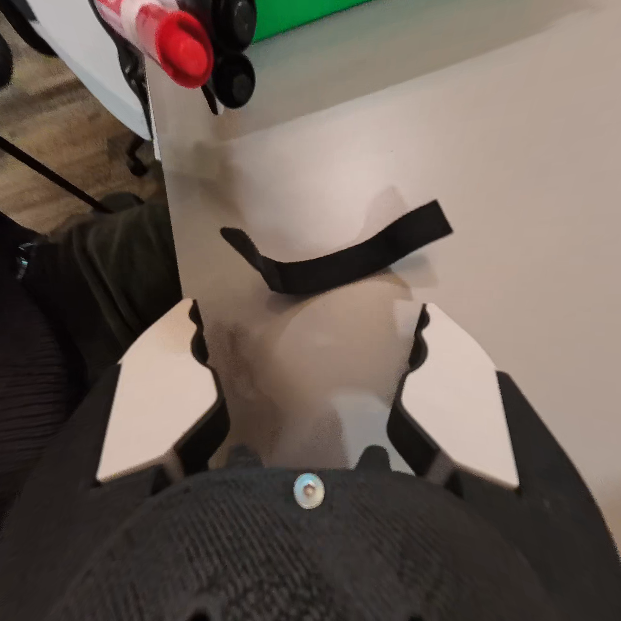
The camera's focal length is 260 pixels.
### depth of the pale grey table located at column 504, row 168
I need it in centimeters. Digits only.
16.3

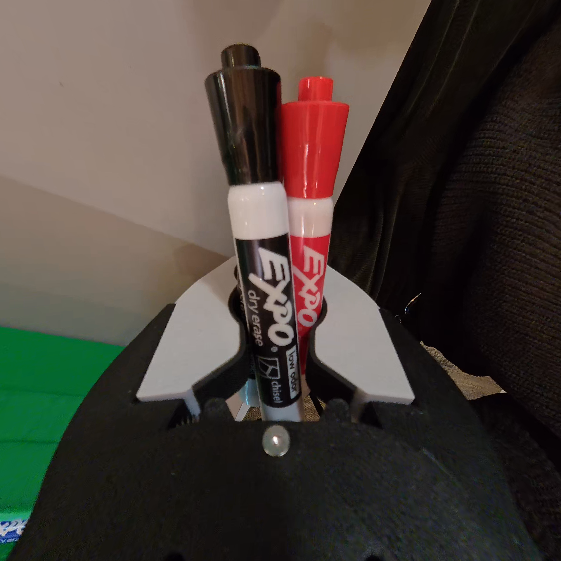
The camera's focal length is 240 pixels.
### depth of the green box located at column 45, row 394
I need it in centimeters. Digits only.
11.3

